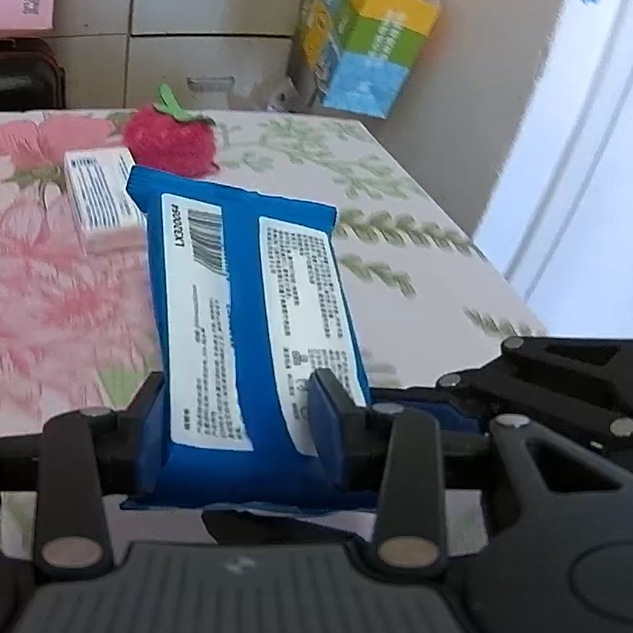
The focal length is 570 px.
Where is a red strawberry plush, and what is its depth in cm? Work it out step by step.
Location: (173, 140)
Edges: (133, 113), (216, 170)
Apparent size = sqrt((216 - 133)**2 + (170 - 113)**2) = 101 px
True size ~ 6.7 cm
Depth = focal length * true size / apparent size = 570 * 6.7 / 101 = 37.8 cm
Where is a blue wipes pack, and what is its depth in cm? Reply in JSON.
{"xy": [253, 317], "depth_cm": 17.6}
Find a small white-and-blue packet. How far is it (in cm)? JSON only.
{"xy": [104, 190], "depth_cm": 31.2}
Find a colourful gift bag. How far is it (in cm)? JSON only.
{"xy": [365, 33], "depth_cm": 70.8}
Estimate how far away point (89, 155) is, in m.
0.34
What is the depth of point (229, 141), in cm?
42.5
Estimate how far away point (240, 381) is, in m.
0.16
